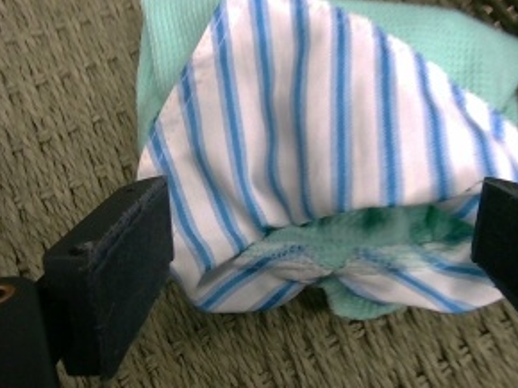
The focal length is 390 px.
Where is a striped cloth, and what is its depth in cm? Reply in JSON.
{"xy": [317, 127], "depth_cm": 10.6}
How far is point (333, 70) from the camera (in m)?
0.104
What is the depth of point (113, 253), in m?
0.069
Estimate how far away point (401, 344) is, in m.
0.151
